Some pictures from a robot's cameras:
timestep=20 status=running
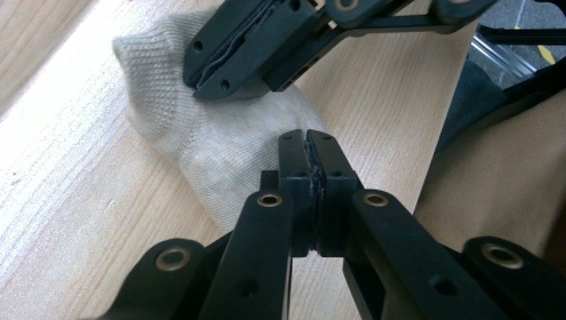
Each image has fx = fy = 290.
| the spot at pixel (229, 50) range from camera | 8 centimeters. |
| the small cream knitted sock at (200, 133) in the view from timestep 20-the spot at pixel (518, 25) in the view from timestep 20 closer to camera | The small cream knitted sock at (200, 133) in the view from timestep 20. |
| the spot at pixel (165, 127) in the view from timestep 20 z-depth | 9 centimeters. |
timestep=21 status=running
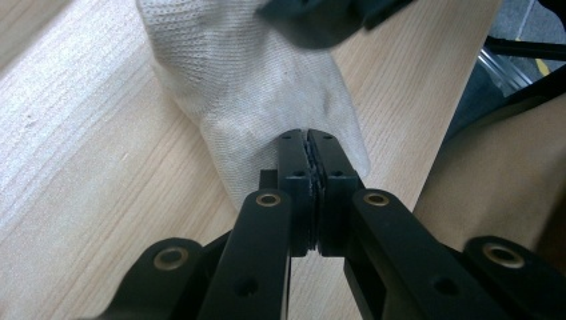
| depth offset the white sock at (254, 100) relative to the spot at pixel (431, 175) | -9 centimeters. |
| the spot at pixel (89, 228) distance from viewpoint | 10 centimeters. |
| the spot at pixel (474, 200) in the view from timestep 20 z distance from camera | 17 centimeters. |
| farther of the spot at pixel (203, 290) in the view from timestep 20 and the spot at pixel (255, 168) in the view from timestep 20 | The spot at pixel (255, 168) in the view from timestep 20. |
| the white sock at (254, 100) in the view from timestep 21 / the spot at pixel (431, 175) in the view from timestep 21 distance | 14 centimeters. |
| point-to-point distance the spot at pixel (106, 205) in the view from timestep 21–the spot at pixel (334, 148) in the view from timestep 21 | 8 centimeters. |
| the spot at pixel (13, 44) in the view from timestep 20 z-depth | 11 centimeters. |
